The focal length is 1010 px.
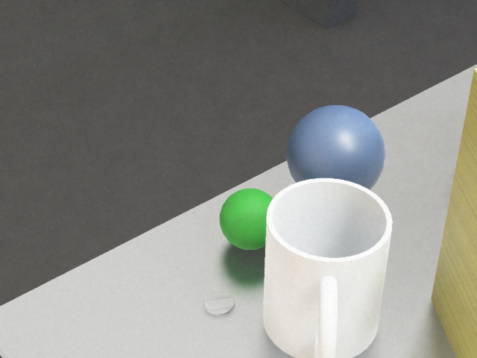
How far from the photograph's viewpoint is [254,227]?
0.634 meters

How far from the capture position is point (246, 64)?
2.335 m

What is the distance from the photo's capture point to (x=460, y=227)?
1.847ft

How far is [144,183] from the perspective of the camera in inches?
78.75

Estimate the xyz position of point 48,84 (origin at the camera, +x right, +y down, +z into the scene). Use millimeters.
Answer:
(-425, -211, 2264)

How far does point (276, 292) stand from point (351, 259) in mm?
57

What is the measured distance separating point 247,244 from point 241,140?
1476 millimetres

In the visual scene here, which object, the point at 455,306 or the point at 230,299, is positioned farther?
the point at 230,299

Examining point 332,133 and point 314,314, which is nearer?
point 314,314

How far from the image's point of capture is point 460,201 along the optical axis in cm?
55.8

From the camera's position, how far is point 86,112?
7.167ft

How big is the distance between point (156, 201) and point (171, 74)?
0.442 meters

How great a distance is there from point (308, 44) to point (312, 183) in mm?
1852

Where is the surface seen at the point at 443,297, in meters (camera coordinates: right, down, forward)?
(0.122, 0.071, 0.604)

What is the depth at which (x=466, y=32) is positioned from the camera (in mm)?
2454

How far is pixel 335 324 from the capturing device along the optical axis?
52.5cm

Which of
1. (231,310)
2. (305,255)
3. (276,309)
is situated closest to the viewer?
(305,255)

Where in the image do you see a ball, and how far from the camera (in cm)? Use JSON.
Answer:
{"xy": [245, 218], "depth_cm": 63.4}
